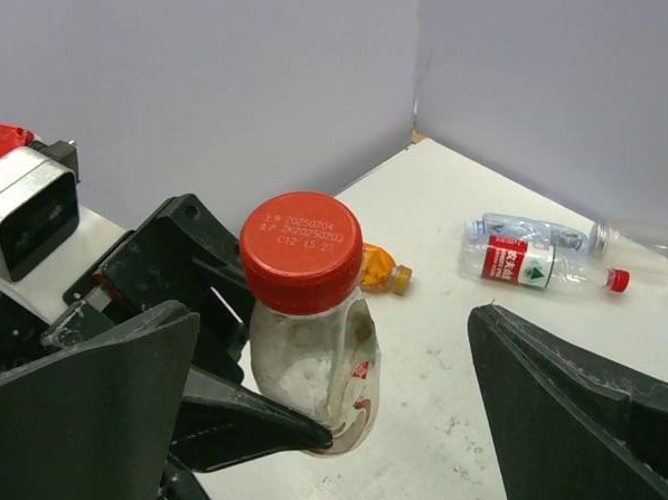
- If the jaws kept going straight ahead, would they pass within 2.8 centimeters of the red cap at (302, 238)?
- yes
- gripper pushed 1 centimeter where it points... still short of the red cap at (302, 238)?
- yes
- How far do the fingertips need to slide left or right to match up with the red-capped bottle at (314, 348) in cm?
- 0.6 centimeters left
